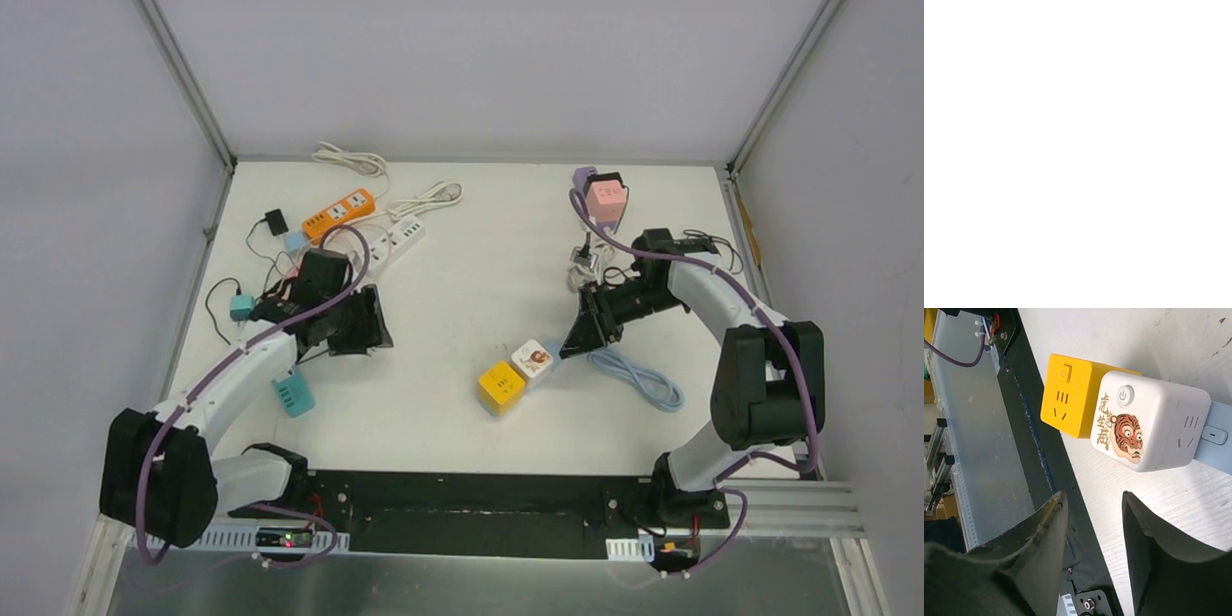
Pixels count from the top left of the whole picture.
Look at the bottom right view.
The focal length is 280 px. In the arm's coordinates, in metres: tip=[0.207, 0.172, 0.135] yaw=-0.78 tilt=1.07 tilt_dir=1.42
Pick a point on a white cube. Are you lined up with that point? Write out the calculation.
White cube: at (1149, 420)
Where the gripper would land, going straight down: (1203, 476)
Gap right in the picture ≈ 0.012 m, after correcting for the viewing angle (in raw pixels, the point is left of the landing spot)
Gap up in the picture ≈ 0.042 m
Picture right, in the arm's axes = (cos(yaw), sin(yaw)) = (cos(-0.78), sin(-0.78)) = (0.711, -0.703)
Picture up, in the arm's axes = (-sin(yaw), cos(yaw)) = (0.703, 0.711)
Move = gap right · picture right + gap up · picture up = 0.012 · (0.711, -0.703) + 0.042 · (0.703, 0.711) = (0.038, 0.021) m
Target = tip + move = (0.207, 0.172) + (0.038, 0.021) = (0.245, 0.193) m
Distance to move = √(0.038² + 0.021²) = 0.043 m
Lined up (within 0.02 m)? 0.043 ≥ 0.02, so no
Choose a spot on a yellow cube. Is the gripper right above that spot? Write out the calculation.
Yellow cube: at (1072, 394)
Where the gripper would land, going straight down: (1203, 476)
Gap right in the picture ≈ -0.061 m
Gap up in the picture ≈ 0.065 m
Picture right, in the arm's axes = (cos(yaw), sin(yaw)) = (cos(-0.78), sin(-0.78)) = (0.711, -0.703)
Picture up, in the arm's axes = (-sin(yaw), cos(yaw)) = (0.703, 0.711)
Move = gap right · picture right + gap up · picture up = -0.061 · (0.711, -0.703) + 0.065 · (0.703, 0.711) = (0.002, 0.089) m
Target = tip + move = (0.207, 0.172) + (0.002, 0.089) = (0.209, 0.261) m
Distance to move = √(0.002² + 0.089²) = 0.089 m
Lined up (within 0.02 m)? 0.089 ≥ 0.02, so no
